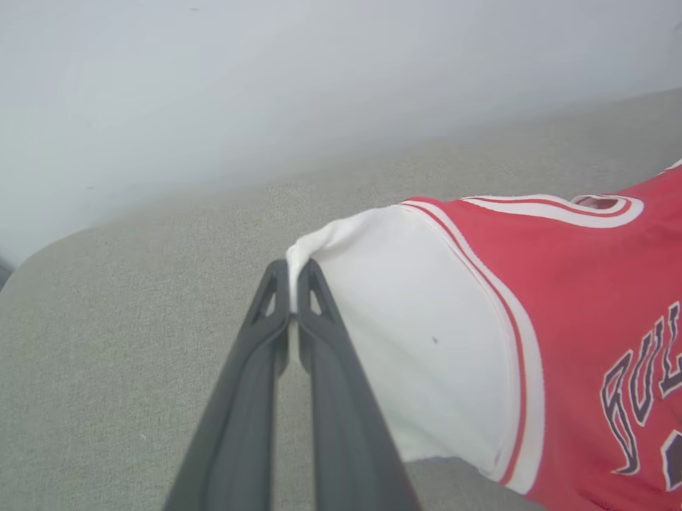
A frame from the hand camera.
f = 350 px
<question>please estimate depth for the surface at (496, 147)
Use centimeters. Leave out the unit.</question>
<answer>44.9</answer>
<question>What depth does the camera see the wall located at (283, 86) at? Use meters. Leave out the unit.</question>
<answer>0.522</answer>
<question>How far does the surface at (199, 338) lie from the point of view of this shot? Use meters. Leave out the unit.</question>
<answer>0.301</answer>
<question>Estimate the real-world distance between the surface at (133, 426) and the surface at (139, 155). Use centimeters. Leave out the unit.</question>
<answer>44.4</answer>
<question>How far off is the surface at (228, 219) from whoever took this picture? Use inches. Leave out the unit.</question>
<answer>15.8</answer>
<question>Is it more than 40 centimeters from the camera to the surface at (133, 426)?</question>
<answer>No.</answer>
